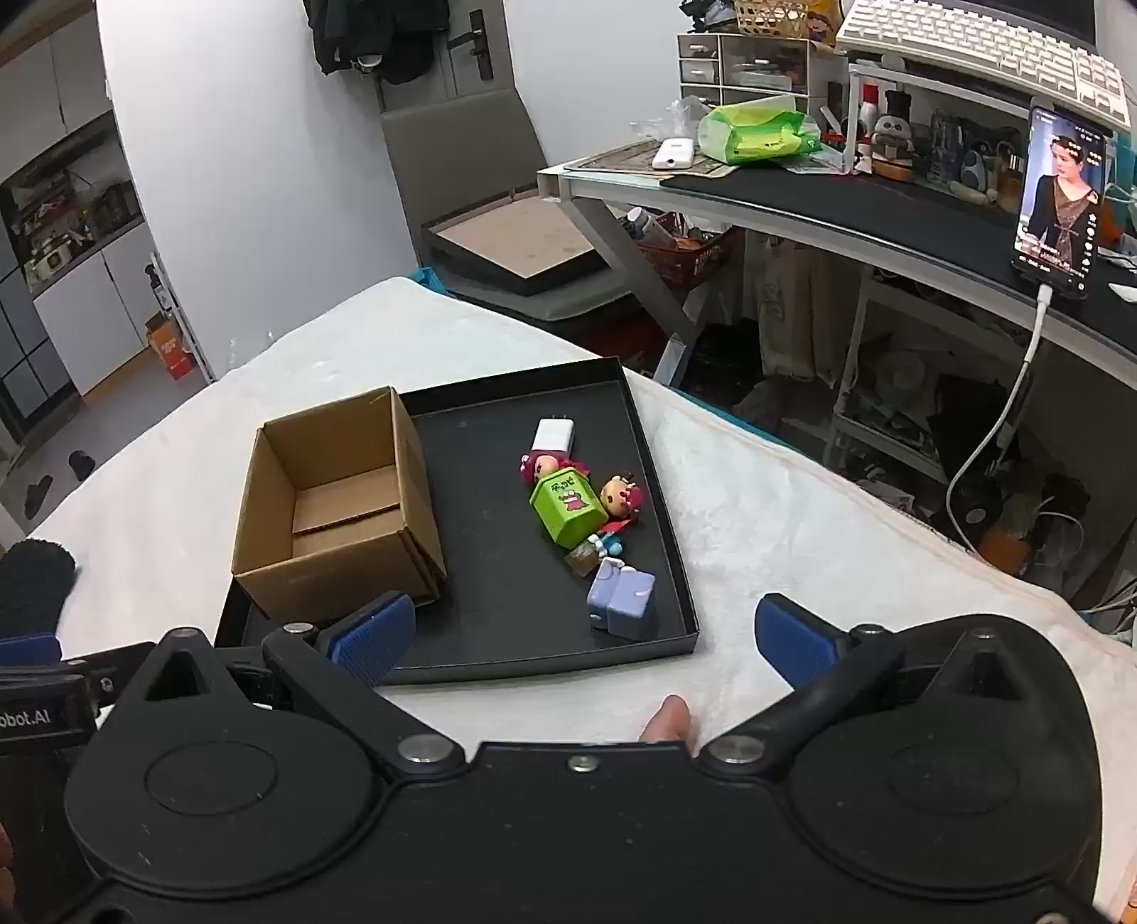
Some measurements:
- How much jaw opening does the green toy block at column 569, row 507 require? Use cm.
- 5.2 centimetres
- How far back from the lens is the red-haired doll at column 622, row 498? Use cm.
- Roughly 44.9 centimetres.
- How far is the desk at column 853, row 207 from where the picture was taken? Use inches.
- Close to 16.1 inches.
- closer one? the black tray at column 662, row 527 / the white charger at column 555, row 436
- The black tray is closer to the camera.
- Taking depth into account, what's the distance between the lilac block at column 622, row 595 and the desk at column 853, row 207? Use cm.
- Around 40.8 centimetres.
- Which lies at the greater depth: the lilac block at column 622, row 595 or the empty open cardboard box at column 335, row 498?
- The empty open cardboard box is farther.
